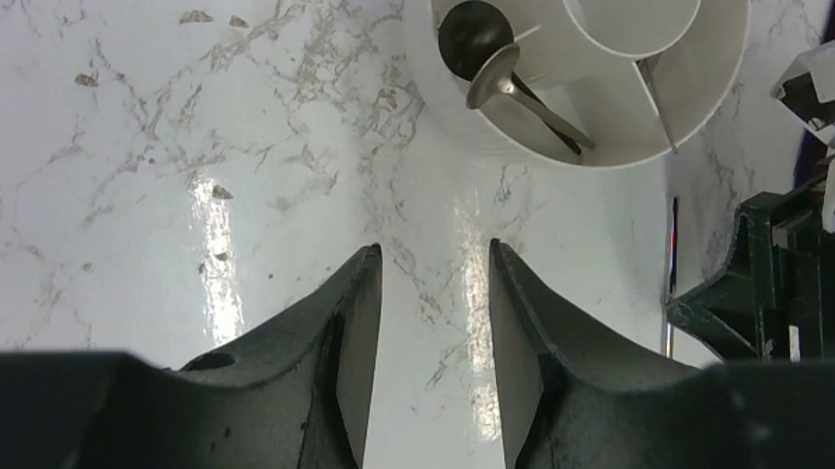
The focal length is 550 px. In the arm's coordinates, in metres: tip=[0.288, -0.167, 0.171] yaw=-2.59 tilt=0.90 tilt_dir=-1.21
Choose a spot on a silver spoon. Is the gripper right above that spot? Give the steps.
Silver spoon: pixel (492, 83)
Going straight down, the gripper lands at: (371, 222)
Error right in the image ~ 0.035 m
Error up in the image ~ 0.058 m
Image right, in the arm's axes = (cos(yaw), sin(yaw)) = (cos(-2.59), sin(-2.59)) = (-0.852, -0.524)
Image up, in the arm's axes = (-sin(yaw), cos(yaw)) = (0.524, -0.852)
Move = error right * image right + error up * image up = 0.035 * (-0.852, -0.524) + 0.058 * (0.524, -0.852) = (0.001, -0.068) m
New position = tip + move = (0.288, -0.167) + (0.001, -0.068) = (0.289, -0.235) m
Length of the move = sqrt(0.001**2 + (-0.068)**2) = 0.068 m
Lined up (within 0.02 m)? 0.068 >= 0.02, so no
